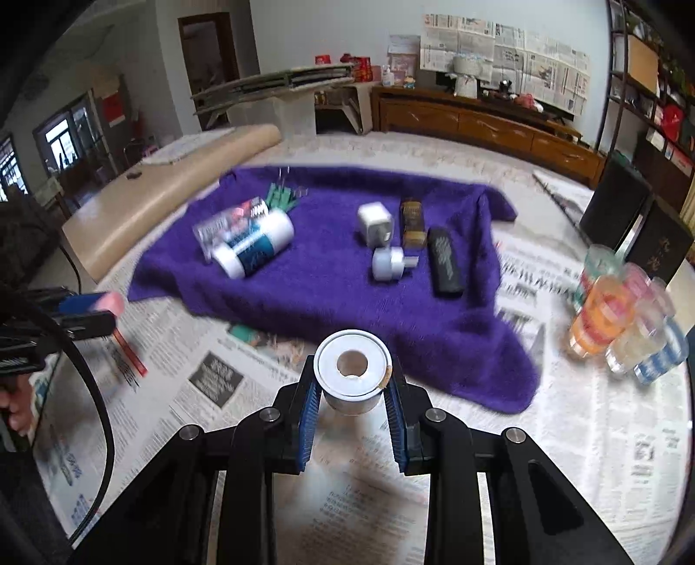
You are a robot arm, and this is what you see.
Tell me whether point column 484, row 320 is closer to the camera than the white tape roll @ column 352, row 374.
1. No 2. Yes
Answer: 1
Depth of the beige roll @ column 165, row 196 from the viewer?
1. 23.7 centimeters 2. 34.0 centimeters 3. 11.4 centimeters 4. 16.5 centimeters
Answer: 2
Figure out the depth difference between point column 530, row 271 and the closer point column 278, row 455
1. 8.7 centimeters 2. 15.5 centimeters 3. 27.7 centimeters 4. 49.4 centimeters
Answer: 2
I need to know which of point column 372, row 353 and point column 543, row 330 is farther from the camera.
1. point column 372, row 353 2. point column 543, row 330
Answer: 2
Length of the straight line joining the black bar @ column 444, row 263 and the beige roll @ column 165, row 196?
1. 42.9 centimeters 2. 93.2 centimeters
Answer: 1
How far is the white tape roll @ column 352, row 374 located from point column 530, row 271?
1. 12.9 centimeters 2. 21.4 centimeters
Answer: 2
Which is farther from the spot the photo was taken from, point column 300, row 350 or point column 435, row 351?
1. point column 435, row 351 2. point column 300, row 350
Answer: 2
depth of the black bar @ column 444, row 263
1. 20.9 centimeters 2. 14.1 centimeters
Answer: 1
